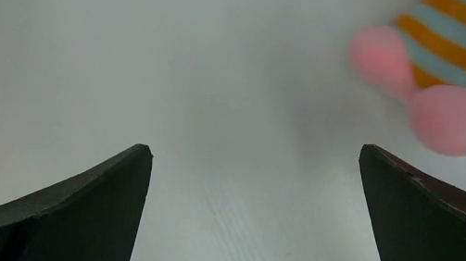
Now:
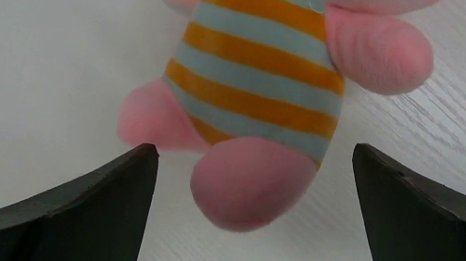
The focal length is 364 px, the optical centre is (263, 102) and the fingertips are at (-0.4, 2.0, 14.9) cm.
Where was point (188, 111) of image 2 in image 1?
[411, 57]
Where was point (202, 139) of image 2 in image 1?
[413, 81]
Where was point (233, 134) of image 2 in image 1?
[453, 83]
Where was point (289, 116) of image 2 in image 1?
out of view
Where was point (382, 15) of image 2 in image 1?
out of view
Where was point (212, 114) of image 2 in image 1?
[437, 64]
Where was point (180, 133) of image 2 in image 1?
[401, 71]
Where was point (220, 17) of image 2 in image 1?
out of view
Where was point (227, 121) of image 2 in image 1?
[451, 73]
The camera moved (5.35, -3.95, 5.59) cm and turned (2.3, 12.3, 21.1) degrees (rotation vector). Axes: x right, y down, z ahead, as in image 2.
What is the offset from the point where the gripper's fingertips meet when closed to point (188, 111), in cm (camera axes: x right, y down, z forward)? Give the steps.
In image 1: (411, 57)
Lens distortion: small
Without the rotation = (411, 57) rotated by (-2.3, -12.3, -21.1) degrees = (306, 40)
Shift in x = 306 − 188 = 118 px
Pixels from centre = 306 − 263 = 43 px
Depth = (focal length × move right − pixels from centre × move ahead) / shift = (364 × 5.35 − 43 × 5.59) / 118 = (1947.4 − 240.37) / 118 = 1707.03 / 118 = 14.5 cm
Right of the camera = (x − centre x) × depth / focal length = (188 − 263) × 14.5 / 364 = -3.0 cm
Down from the camera = (y − centre y) × depth / focal length = (111 − 102) × 14.5 / 364 = 0.4 cm
Offset = (right, down, depth) − fingertips = (-3.0, 0.4, 14.5) − (-0.4, 2.0, 14.9) = (-2.6, -1.6, -0.4) cm
Between the fingers? maybe
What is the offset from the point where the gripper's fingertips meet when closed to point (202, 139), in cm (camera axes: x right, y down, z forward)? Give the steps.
In image 1: (413, 81)
Lens distortion: small
Without the rotation = (413, 81) rotated by (-2.3, -12.3, -21.1) degrees = (315, 61)
Shift in x = 315 − 202 = 113 px
Pixels from centre = 315 − 263 = 52 px
Depth = (focal length × move right − pixels from centre × move ahead) / shift = (364 × 5.35 − 52 × 5.59) / 113 = (1947.4 − 290.68) / 113 = 1656.72 / 113 = 14.7 cm
Right of the camera = (x − centre x) × depth / focal length = (202 − 263) × 14.7 / 364 = -2.5 cm
Down from the camera = (y − centre y) × depth / focal length = (139 − 102) × 14.7 / 364 = 1.5 cm
Offset = (right, down, depth) − fingertips = (-2.5, 1.5, 14.7) − (-0.4, 2.0, 14.9) = (-2.1, -0.5, -0.2) cm
Between the fingers? maybe
